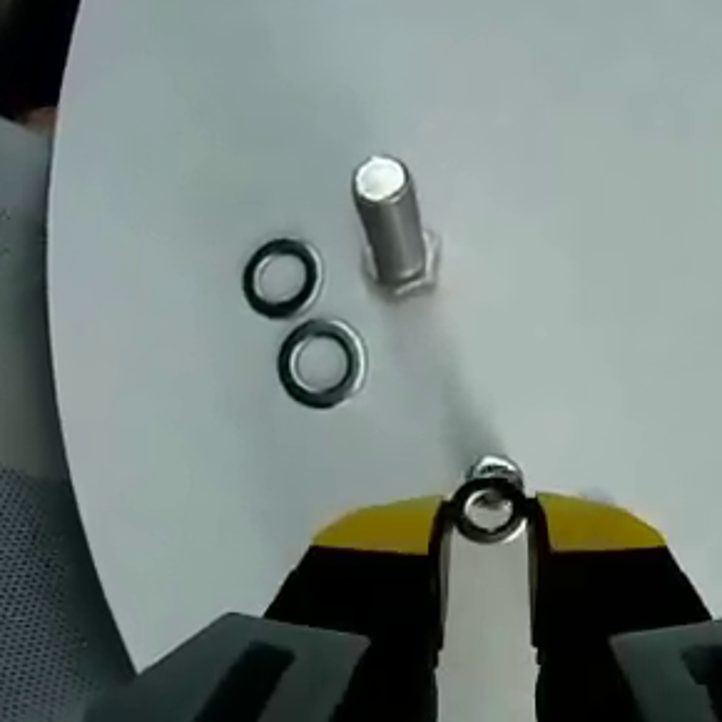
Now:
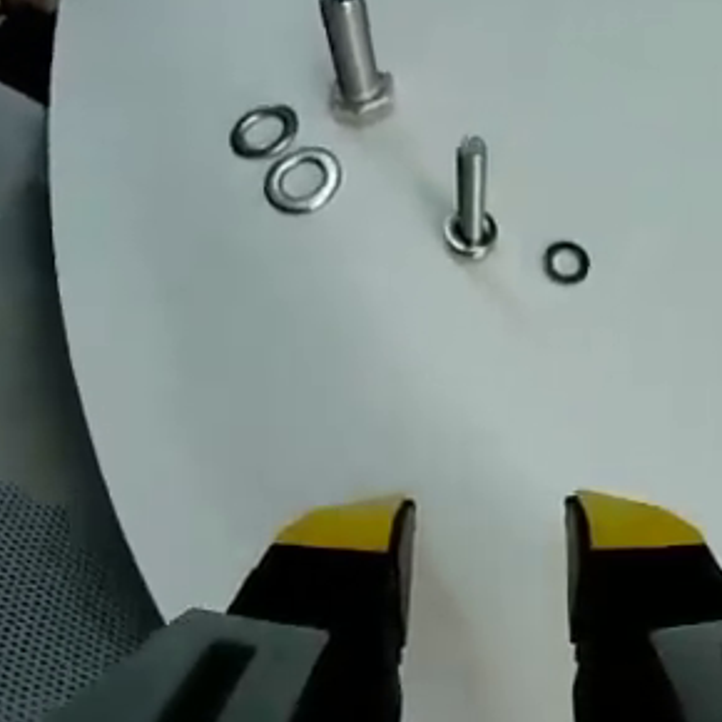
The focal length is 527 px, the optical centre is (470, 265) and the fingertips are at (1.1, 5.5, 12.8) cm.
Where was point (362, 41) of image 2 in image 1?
[407, 225]
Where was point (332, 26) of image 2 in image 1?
[370, 214]
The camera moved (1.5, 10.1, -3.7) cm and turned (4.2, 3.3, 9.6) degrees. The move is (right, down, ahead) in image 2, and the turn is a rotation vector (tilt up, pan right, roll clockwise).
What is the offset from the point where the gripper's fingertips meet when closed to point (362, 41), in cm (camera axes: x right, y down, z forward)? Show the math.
Same point in image 1: (407, 225)
Lens distortion: too large to triangulate
Depth by eye ≈ 20.6 cm
Right of the camera ≈ -4.6 cm
Down from the camera ≈ -9.5 cm
From the fingertips = (right, down, depth) − fingertips = (-4.6, -9.5, 20.6) − (1.1, 5.5, 12.8) = (-5.7, -15.0, 7.8) cm
Would closing now pinch that exact spot? no
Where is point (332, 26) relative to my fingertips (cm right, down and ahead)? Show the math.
Same point in image 1: (370, 214)
Lens distortion: too large to triangulate
Depth by eye ≈ 19.6 cm
Right of the camera ≈ -5.7 cm
Down from the camera ≈ -9.9 cm
From the fingertips = (right, down, depth) − fingertips = (-5.7, -9.9, 19.6) − (1.1, 5.5, 12.8) = (-6.8, -15.4, 6.8) cm
Would closing now pinch that exact spot? no
